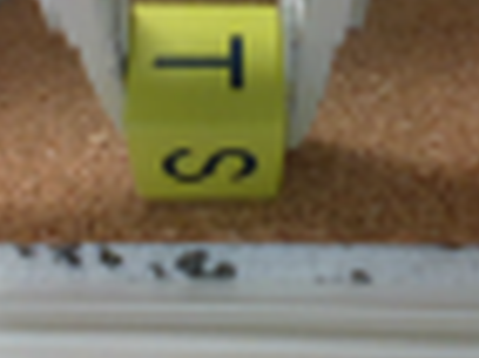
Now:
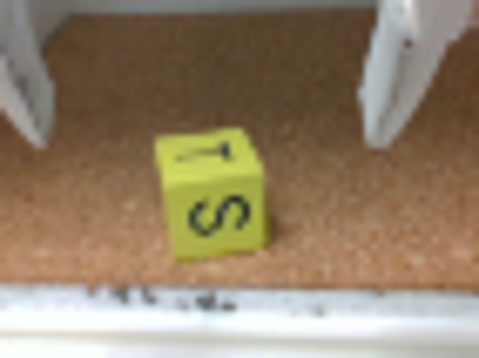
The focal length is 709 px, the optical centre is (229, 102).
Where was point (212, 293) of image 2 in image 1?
[200, 251]
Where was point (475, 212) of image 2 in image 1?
out of view
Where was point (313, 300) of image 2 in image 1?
[352, 257]
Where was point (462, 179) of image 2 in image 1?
out of view
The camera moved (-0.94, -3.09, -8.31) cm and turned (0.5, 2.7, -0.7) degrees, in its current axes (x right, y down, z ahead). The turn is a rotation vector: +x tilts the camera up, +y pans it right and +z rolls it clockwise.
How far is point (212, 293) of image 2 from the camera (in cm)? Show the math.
Match in image 1: (200, 251)
Lens distortion: small
With the camera's turn undone = (200, 251) rotated by (-0.5, -2.7, 0.7) degrees = (164, 257)
Disparity in x = 164 - 212 = -48 px
Pixels from centre = 164 - 229 = -65 px
Depth = (focal length * move right - pixels from centre * move ahead) / disparity = (709 * (-0.94) - (-65) * (-8.31)) / (-48) = (-666.46 - 540.15) / (-48) = -1206.61 / (-48) = 25.1 cm
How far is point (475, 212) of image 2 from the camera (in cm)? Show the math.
Match in image 1: out of view, so can't triangulate
Depth by eye: about 28.0 cm
